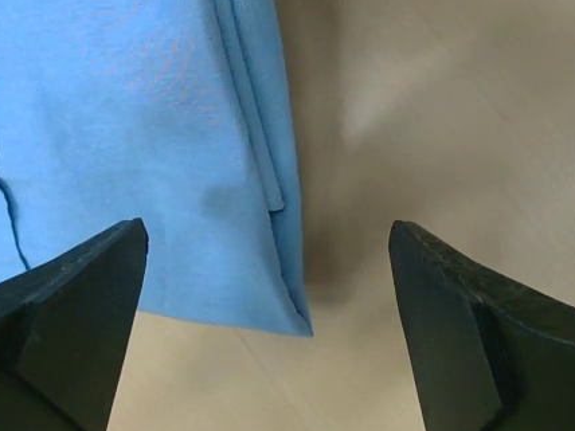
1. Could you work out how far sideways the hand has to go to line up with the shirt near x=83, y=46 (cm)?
left by 6.5 centimetres
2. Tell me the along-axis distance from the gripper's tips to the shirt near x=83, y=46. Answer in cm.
6.9 centimetres
